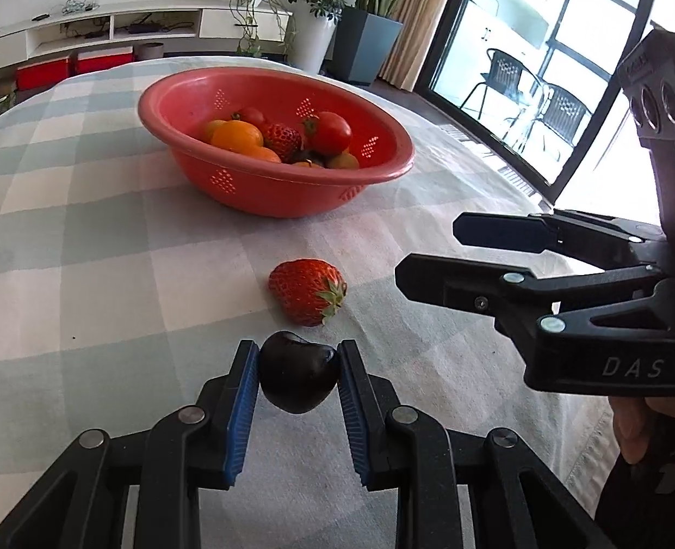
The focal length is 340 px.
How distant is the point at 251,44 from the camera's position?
1.54m

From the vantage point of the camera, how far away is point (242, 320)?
159 mm

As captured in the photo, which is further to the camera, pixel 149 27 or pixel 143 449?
pixel 149 27

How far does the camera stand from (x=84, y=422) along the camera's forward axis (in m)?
0.10

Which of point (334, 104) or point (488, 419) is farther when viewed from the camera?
point (334, 104)

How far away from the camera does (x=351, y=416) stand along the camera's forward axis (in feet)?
0.30

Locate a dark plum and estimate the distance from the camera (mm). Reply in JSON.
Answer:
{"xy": [298, 373], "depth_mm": 106}

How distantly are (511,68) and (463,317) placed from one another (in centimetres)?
263.7

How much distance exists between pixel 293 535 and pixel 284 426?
4.8 cm

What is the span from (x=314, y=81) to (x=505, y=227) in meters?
0.22

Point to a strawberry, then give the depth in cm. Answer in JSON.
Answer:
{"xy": [308, 291], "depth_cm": 15.2}

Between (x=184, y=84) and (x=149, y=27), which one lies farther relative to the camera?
(x=149, y=27)

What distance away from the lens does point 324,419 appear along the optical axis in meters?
0.14

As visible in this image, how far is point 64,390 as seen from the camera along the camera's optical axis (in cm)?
10.1

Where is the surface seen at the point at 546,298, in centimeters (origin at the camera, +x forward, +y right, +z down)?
(8.7, 6.4, 0.8)

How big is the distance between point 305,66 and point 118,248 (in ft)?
6.99

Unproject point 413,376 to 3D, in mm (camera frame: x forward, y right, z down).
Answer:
(169, 41, 53)

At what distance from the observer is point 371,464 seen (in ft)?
0.23

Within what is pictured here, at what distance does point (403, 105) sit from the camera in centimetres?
207.4
